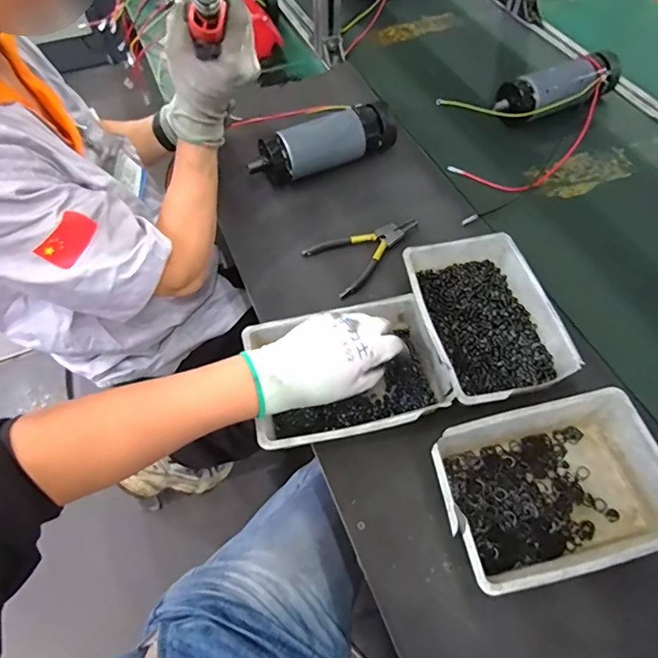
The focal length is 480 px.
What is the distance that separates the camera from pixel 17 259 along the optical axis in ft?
1.533

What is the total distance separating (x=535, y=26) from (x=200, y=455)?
1151mm

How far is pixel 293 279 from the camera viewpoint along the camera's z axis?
643mm

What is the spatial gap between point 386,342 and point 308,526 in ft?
1.076

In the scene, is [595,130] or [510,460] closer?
[510,460]

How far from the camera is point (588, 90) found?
810mm

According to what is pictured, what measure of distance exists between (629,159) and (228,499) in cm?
112.2

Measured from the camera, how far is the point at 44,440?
37.5cm

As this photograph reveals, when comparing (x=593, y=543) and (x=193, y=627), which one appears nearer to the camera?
(x=593, y=543)

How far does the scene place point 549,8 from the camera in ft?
3.546

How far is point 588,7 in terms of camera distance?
1.075 m

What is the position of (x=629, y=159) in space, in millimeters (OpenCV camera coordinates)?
(500, -283, 794)

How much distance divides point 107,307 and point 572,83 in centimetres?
81.4

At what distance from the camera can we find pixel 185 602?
1.918 ft

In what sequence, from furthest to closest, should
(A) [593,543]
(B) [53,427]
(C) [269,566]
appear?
(C) [269,566] → (A) [593,543] → (B) [53,427]

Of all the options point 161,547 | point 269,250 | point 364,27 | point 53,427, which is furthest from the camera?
point 161,547

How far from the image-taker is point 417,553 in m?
0.449

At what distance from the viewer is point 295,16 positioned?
3.376 feet

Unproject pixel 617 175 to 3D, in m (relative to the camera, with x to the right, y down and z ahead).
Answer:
(0.466, -0.248, 0.771)

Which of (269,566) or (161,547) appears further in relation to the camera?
(161,547)

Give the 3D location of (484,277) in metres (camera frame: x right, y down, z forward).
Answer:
(0.198, -0.066, 0.607)

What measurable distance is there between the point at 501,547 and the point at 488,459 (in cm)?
8.4

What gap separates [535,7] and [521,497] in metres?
1.087
